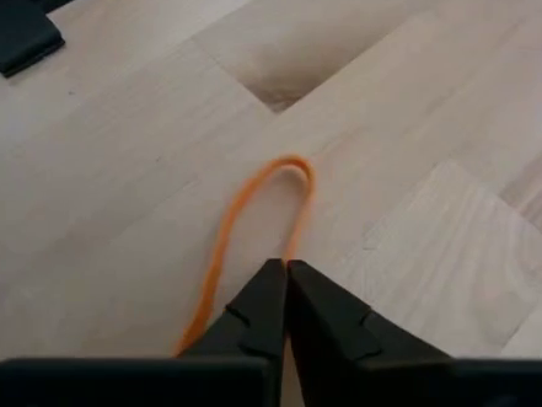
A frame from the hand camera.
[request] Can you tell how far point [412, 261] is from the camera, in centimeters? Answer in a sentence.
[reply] The z-distance from the camera to point [412, 261] is 9.4 cm.
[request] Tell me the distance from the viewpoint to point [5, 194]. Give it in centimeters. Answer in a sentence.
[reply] The camera sees point [5, 194] at a depth of 8.7 cm.
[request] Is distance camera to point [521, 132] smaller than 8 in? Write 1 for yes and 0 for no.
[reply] 1
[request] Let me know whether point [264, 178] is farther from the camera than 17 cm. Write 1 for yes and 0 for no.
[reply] 0
